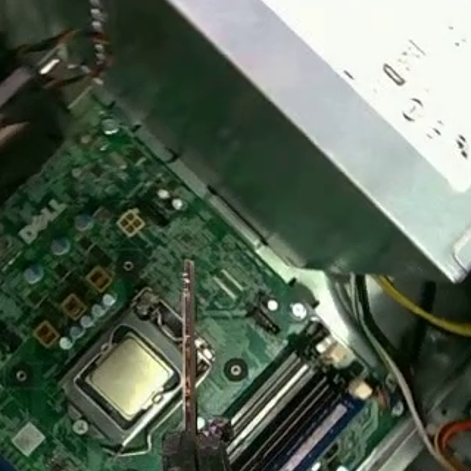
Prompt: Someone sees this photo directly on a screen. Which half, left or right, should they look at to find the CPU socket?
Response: Left

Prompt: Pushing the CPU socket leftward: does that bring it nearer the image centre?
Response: No

